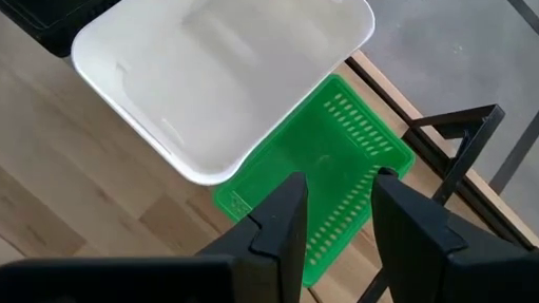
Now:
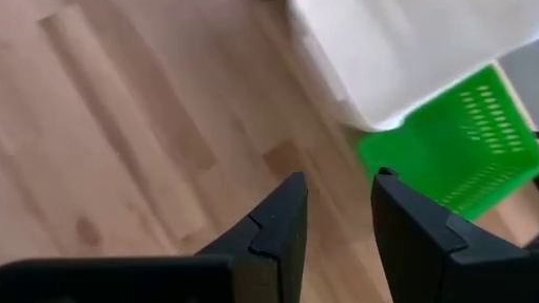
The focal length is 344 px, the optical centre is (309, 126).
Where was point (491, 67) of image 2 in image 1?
[334, 75]
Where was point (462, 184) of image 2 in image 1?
[348, 194]
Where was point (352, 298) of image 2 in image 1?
out of view
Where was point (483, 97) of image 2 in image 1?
[342, 105]
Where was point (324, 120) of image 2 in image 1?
hidden
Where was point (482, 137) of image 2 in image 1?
[357, 142]
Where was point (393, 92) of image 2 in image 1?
[251, 122]
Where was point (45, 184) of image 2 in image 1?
out of view
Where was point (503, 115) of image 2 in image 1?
[364, 119]
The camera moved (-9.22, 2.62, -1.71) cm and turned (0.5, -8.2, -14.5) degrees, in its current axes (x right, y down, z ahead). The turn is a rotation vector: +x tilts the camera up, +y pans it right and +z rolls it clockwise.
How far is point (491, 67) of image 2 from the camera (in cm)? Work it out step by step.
Same point in image 1: (334, 75)
Lens distortion: small
Corrected for the turn = (334, 75) rotated by (-0.5, 8.2, 14.5) degrees = (396, 91)
Parallax in x = 396 - 491 = -95 px
Pixels from centre = 396 - 309 = 87 px
Depth = (focal length * move right - pixels from centre * move ahead) / parallax = (344 * (-9.22) - 87 * (-1.71)) / (-95) = (-3171.68 - (-148.77)) / (-95) = -3022.91 / (-95) = 31.8 cm
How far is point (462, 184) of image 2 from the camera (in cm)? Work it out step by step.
Same point in image 1: (348, 194)
Lens distortion: small
Corrected for the turn = (348, 194) rotated by (-0.5, 8.2, 14.5) degrees = (379, 213)
Parallax in x = 379 - 462 = -83 px
Pixels from centre = 379 - 309 = 70 px
Depth = (focal length * move right - pixels from centre * move ahead) / parallax = (344 * (-9.22) - 70 * (-1.71)) / (-83) = (-3171.68 - (-119.7)) / (-83) = -3051.98 / (-83) = 36.8 cm
